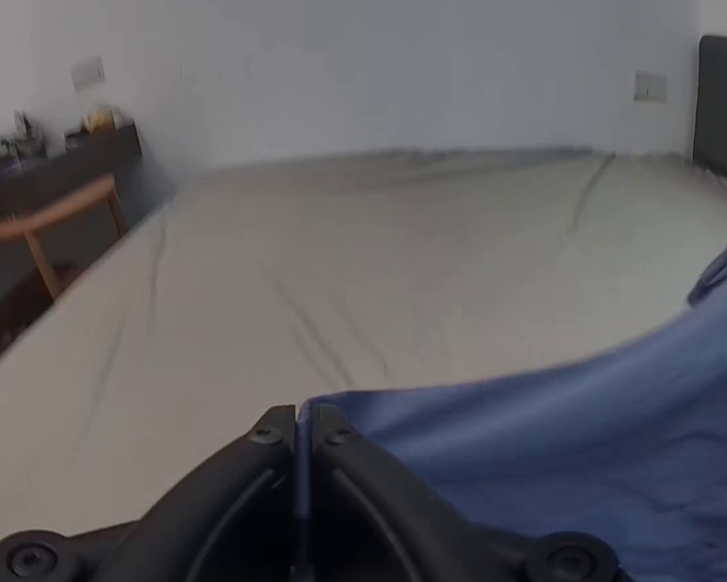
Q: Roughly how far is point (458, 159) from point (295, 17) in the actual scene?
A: ~698 millimetres
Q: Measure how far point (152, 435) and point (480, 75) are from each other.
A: ~1278 millimetres
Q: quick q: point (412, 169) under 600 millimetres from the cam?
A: nope
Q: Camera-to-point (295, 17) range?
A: ~970 millimetres
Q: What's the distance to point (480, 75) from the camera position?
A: ~1067 millimetres
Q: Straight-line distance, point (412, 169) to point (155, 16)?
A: ~1059 millimetres
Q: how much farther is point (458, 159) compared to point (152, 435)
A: ~743 millimetres
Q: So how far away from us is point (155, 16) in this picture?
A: ~937 millimetres
